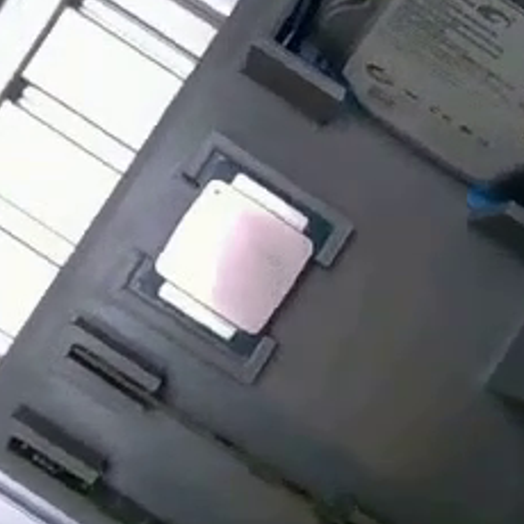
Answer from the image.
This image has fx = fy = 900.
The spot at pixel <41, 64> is 0 mm above the table.
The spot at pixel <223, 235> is 25 mm above the table.
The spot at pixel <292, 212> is 23 mm above the table.
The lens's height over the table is 320 mm.
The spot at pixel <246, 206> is 25 mm above the table.
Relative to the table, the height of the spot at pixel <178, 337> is 20 mm.
